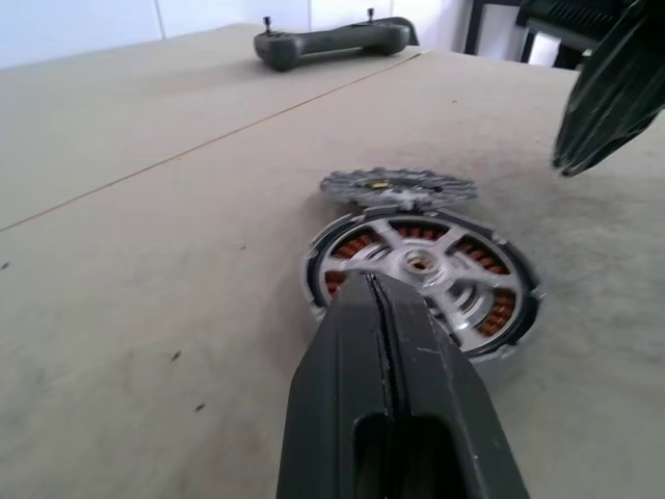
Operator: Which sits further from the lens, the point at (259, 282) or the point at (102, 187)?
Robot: point at (102, 187)
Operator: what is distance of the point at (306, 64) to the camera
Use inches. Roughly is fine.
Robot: 20
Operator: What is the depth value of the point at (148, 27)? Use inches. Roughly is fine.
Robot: 24
